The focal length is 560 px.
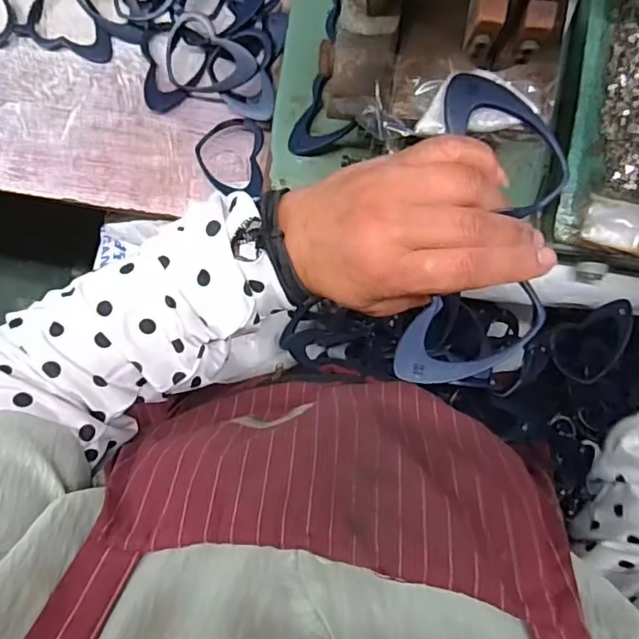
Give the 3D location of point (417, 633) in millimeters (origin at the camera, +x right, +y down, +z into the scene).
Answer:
(42, 136, 243)

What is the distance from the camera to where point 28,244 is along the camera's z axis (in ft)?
4.335

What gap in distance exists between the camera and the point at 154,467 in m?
0.290

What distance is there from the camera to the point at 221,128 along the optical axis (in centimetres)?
46.0

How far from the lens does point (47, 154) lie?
1.561 ft

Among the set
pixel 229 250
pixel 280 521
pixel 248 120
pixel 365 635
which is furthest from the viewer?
pixel 248 120

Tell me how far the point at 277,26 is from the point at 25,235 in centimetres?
108.8

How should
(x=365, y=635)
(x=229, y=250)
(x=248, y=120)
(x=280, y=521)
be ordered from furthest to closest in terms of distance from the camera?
(x=248, y=120), (x=229, y=250), (x=280, y=521), (x=365, y=635)

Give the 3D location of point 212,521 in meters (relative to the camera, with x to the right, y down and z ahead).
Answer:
(-0.049, 0.093, 0.256)

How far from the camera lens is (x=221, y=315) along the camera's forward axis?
0.304 m

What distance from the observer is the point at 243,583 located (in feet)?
0.783

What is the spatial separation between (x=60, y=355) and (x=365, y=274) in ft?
0.579

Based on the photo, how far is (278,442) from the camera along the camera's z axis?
0.301m

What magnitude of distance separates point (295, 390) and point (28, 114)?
331 millimetres

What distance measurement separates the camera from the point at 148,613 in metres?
0.218

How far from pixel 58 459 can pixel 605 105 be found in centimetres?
41.5

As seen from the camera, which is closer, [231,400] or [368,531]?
[368,531]

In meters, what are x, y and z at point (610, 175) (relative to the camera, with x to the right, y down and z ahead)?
(0.206, -0.102, 0.407)

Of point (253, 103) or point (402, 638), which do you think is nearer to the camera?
point (402, 638)

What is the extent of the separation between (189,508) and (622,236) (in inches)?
13.10

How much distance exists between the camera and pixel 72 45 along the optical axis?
473 mm

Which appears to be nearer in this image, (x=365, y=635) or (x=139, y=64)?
(x=365, y=635)

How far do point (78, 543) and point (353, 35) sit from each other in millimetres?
271
